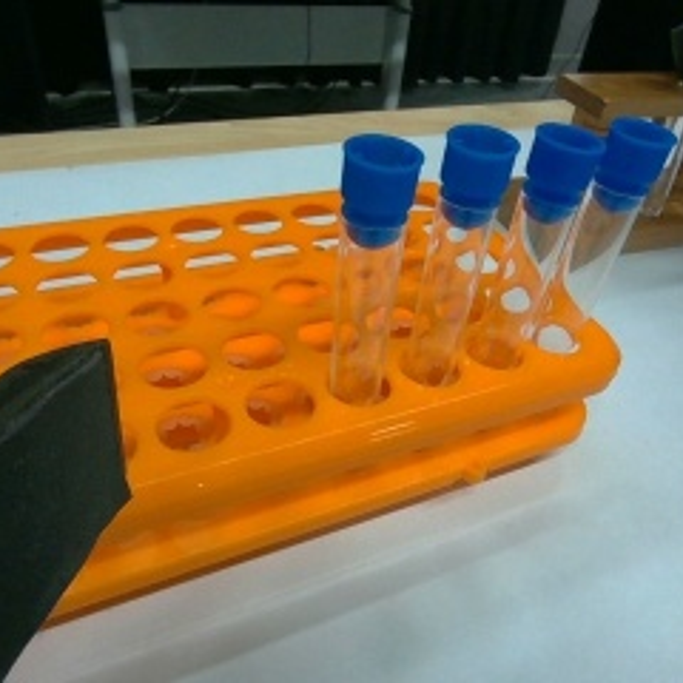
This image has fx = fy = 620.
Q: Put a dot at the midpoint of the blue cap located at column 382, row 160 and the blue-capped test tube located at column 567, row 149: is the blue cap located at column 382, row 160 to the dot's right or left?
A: left
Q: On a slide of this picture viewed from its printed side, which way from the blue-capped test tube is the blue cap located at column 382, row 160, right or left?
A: left
